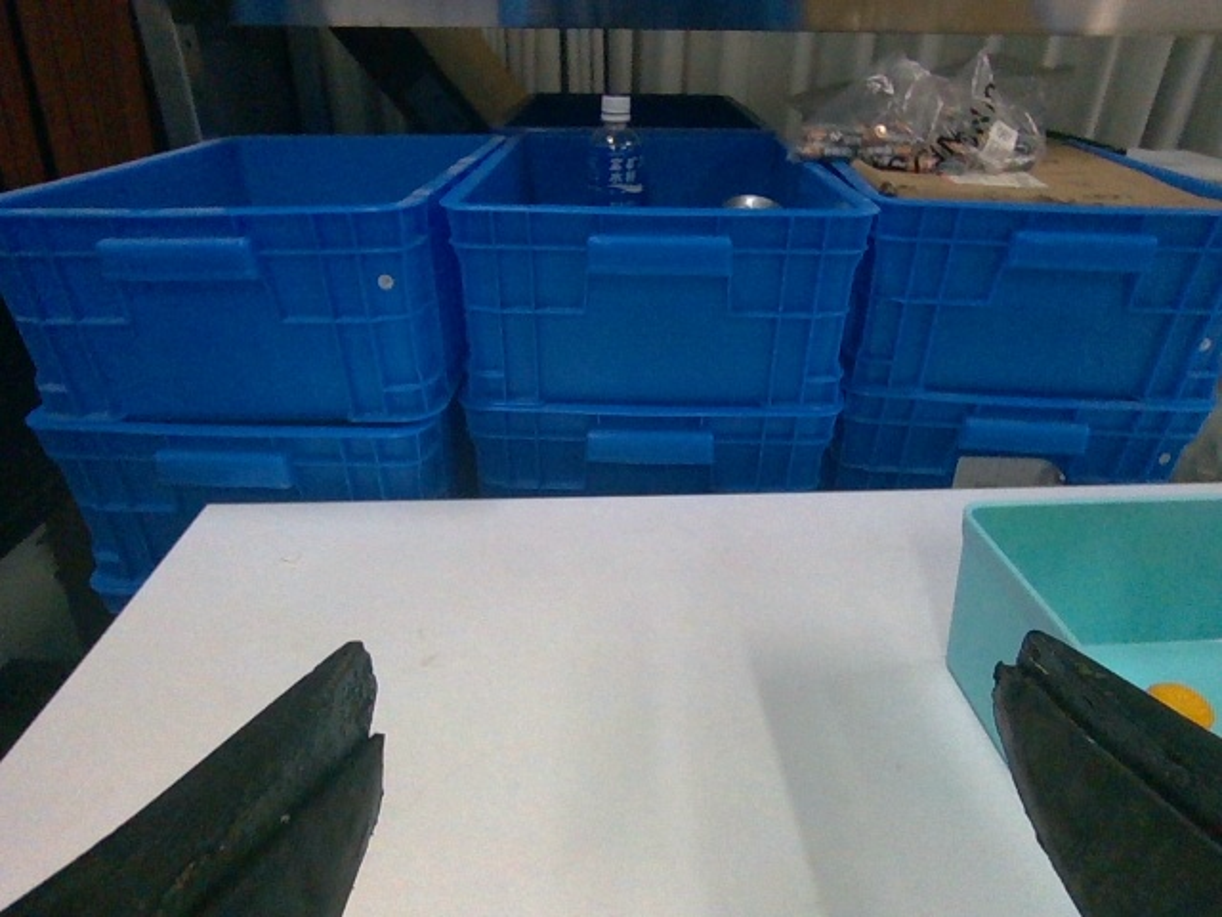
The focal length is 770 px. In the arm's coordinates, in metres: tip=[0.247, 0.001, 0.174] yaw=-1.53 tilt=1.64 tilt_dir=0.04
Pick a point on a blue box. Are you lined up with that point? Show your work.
Blue box: pixel (993, 575)
Going straight down, the gripper lands: below the image
Error right in the image: about 0.175 m
Error up in the image: about 0.232 m
Image right, in the arm's axes = (cos(yaw), sin(yaw)) = (cos(-1.53), sin(-1.53)) = (0.041, -0.999)
Image up, in the arm's axes = (-sin(yaw), cos(yaw)) = (0.999, 0.041)
Move = error right * image right + error up * image up = 0.175 * (0.041, -0.999) + 0.232 * (0.999, 0.041) = (0.239, -0.165) m
Goal = tip + move = (0.247, 0.001) + (0.239, -0.165) = (0.486, -0.164) m
Distance to move = sqrt(0.239^2 + (-0.165)^2) = 0.290 m
Lined up (within 0.02 m)? 0.290 >= 0.02, so no
